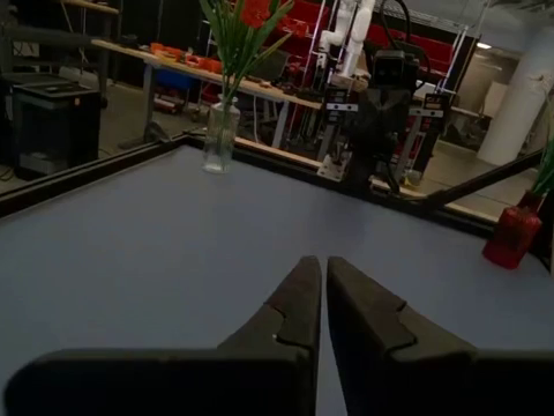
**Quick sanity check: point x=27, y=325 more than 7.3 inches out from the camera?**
yes

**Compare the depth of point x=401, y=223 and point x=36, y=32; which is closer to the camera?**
point x=401, y=223

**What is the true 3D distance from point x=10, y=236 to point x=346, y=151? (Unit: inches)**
~24 inches

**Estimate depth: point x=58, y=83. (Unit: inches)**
~92 inches

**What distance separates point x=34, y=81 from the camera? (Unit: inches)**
~89 inches

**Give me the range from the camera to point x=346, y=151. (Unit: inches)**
~31 inches

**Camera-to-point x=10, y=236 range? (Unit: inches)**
~15 inches

